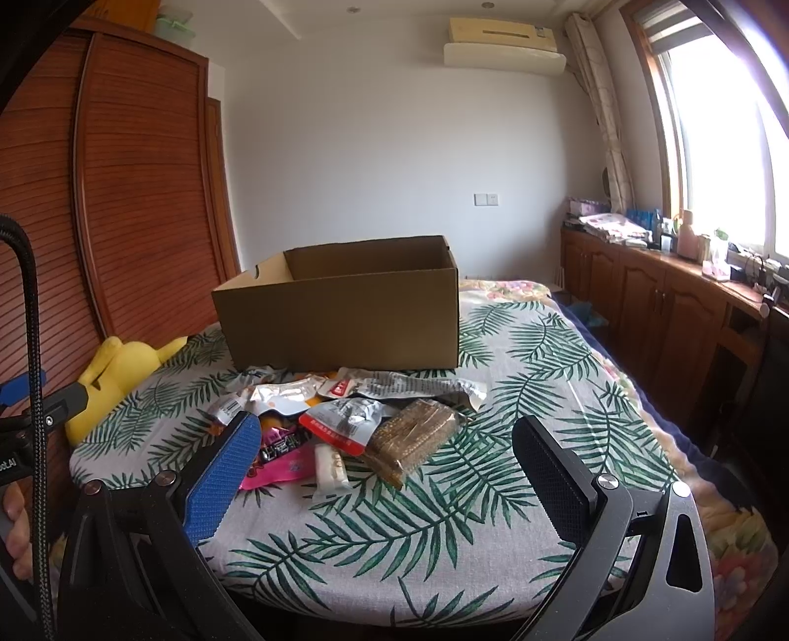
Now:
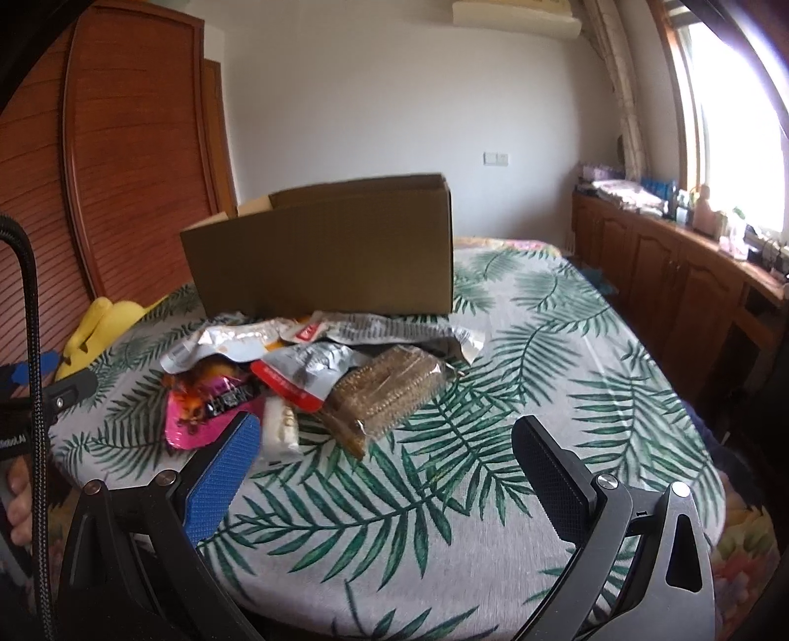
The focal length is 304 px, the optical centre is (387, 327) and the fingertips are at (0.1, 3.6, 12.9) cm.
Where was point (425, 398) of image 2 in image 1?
[443, 440]
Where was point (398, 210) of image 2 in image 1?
[415, 286]
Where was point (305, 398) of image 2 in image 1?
[350, 444]
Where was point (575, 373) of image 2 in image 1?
[561, 412]
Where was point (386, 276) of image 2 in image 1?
[404, 339]
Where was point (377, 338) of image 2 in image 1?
[400, 393]
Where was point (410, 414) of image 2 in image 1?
[433, 453]
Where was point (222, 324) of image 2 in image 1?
[259, 379]
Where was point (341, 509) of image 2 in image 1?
[389, 526]
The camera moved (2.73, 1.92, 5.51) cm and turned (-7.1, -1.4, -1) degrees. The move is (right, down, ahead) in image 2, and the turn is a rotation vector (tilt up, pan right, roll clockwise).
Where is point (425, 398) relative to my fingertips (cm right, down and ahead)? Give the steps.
In image 1: (443, 440)
Lens distortion: too large to triangulate
Depth ≈ 19.7 cm
Right of the camera ≈ 2.5 cm
Down from the camera ≈ 4.8 cm
Offset = (right, down, depth) - fingertips = (2.5, 4.8, 19.7) - (0.1, 3.6, 12.9) = (2.4, 1.2, 6.8) cm
Between the fingers? no
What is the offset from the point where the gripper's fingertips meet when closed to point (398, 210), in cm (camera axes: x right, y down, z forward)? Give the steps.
In image 1: (415, 286)
Lens distortion: too large to triangulate
Depth ≈ 24.4 cm
Right of the camera ≈ 0.9 cm
Down from the camera ≈ -9.8 cm
Offset = (right, down, depth) - fingertips = (0.9, -9.8, 24.4) - (0.1, 3.6, 12.9) = (0.8, -13.4, 11.5) cm
Between the fingers? no
